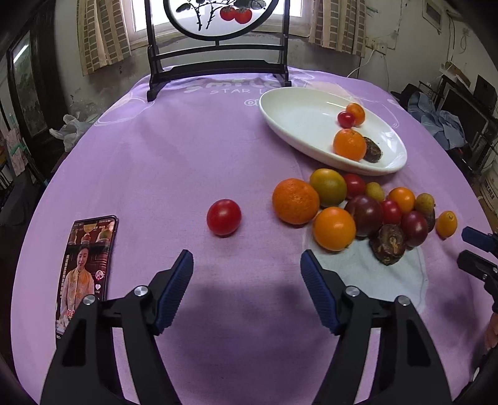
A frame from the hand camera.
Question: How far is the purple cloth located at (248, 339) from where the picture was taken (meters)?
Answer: Along the camera's viewing axis, the purple cloth located at (248, 339) is 0.114 metres out.

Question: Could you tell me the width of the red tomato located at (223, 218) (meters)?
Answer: Side to side, the width of the red tomato located at (223, 218) is about 0.029 metres.

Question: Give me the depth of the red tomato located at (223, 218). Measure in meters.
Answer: The red tomato located at (223, 218) appears at a camera distance of 0.153 metres.

